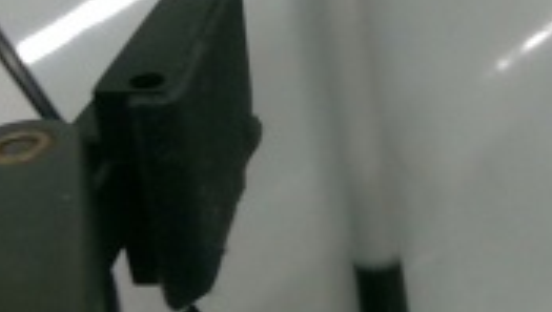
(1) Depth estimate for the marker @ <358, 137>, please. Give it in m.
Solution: 0.141 metres.
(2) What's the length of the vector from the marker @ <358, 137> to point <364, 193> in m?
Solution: 0.012 metres.
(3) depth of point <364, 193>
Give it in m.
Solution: 0.143 metres.
